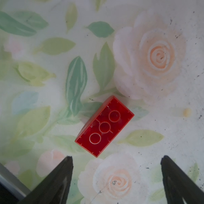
> dist the red brick seen at (104, 126) to the table seen at (197, 88)?
130 mm
> Distance of the table seen at (197, 88) from the lens?
136 mm
> need distance the spot at (126, 81) to the spot at (164, 40)
64 mm
> Hey, which is nearer the camera, the spot at (164, 40) or the spot at (179, 147)?
the spot at (164, 40)
> Report the depth value at the spot at (47, 72).
136 mm
